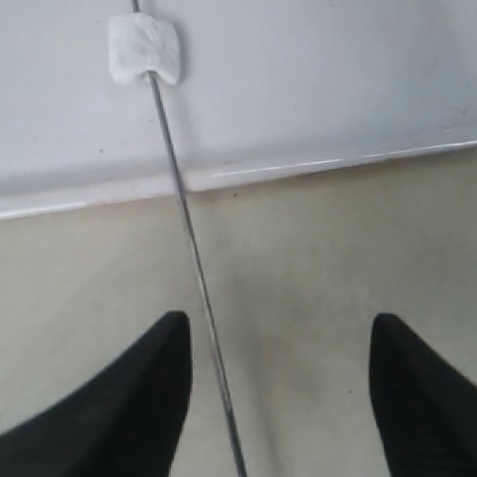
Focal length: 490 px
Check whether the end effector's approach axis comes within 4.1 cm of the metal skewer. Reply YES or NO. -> YES
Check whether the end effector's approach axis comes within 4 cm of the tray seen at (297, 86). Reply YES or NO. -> NO
